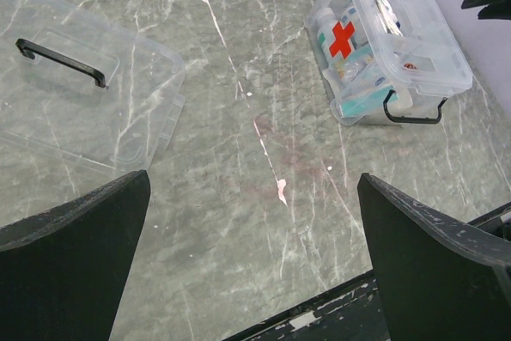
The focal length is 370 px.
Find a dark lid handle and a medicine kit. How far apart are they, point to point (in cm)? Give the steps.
Dark lid handle: pixel (27, 46), depth ≈ 32.8 cm
Medicine kit: pixel (391, 61), depth ≈ 44.2 cm
Offset across the image ≈ 36.2 cm
Depth offset = 44.2 - 32.8 = 11.4 cm
Straight-line distance = √(offset across the image² + depth offset²) = √(36.2² + 11.4²) = 38.0 cm
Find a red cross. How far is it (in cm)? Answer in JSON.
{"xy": [343, 33], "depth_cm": 51.9}
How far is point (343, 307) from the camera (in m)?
0.406
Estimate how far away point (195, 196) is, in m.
0.389
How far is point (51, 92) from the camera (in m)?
0.371
